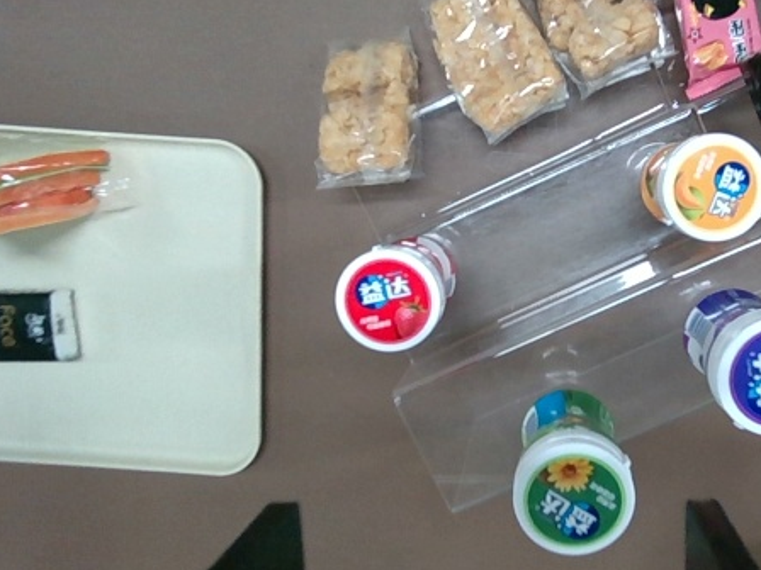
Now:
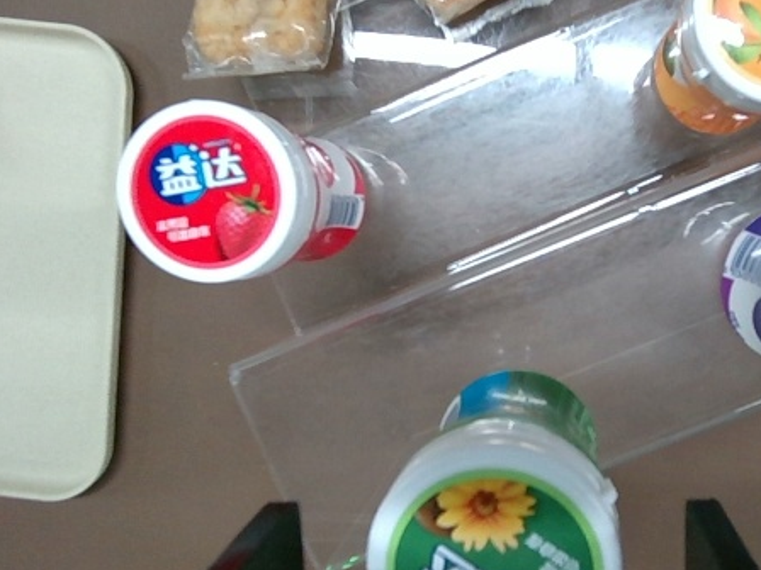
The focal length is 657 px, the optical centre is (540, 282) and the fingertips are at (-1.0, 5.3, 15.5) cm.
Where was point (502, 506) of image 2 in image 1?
[577, 471]
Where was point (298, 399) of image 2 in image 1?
[435, 410]
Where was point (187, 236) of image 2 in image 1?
[378, 326]
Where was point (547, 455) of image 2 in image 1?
[596, 445]
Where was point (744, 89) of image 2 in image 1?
[692, 233]
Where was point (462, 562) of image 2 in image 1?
[560, 497]
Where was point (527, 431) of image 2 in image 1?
[584, 433]
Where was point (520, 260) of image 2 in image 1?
[566, 324]
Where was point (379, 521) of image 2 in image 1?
[517, 481]
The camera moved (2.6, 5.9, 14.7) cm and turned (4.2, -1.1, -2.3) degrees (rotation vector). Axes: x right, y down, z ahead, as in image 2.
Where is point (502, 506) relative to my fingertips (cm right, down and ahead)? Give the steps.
Same point in image 1: (577, 471)
Lens distortion: small
Corrected for the turn = (577, 471) rotated by (-4.2, 1.1, 2.3) degrees = (582, 526)
Parallax in x = 582 - 502 = 80 px
Pixels from centre = 582 - 540 = 42 px
Depth = (focal length * move right - pixels from centre * move ahead) / parallax = (657 * 2.6 - 42 * 14.7) / 80 = (1708.2 - 617.4) / 80 = 1090.8 / 80 = 13.6 cm
Right of the camera = (x - centre x) * depth / focal length = (502 - 540) * 13.6 / 657 = -0.8 cm
Down from the camera = (y - centre y) * depth / focal length = (506 - 282) * 13.6 / 657 = 4.6 cm
Offset = (right, down, depth) - fingertips = (-0.8, 4.6, 13.6) - (-1.0, 5.3, 15.5) = (0.2, -0.7, -1.9) cm
If I closed now, would that point be between the fingertips? yes
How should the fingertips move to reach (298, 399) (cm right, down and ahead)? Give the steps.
Same point in image 1: (435, 410)
Lens distortion: small
Corrected for the turn = (435, 410) rotated by (-4.2, 1.1, 2.3) degrees = (440, 456)
Parallax in x = 440 - 298 = 142 px
Pixels from centre = 440 - 540 = -100 px
Depth = (focal length * move right - pixels from centre * move ahead) / parallax = (657 * 2.6 - (-100) * 14.7) / 142 = (1708.2 - (-1470)) / 142 = 3178.2 / 142 = 22.4 cm
Right of the camera = (x - centre x) * depth / focal length = (298 - 540) * 22.4 / 657 = -8.3 cm
Down from the camera = (y - centre y) * depth / focal length = (399 - 282) * 22.4 / 657 = 4.0 cm
Offset = (right, down, depth) - fingertips = (-8.3, 4.0, 22.4) - (-1.0, 5.3, 15.5) = (-7.3, -1.3, 6.9) cm
If I closed now, would that point be between the fingertips? no
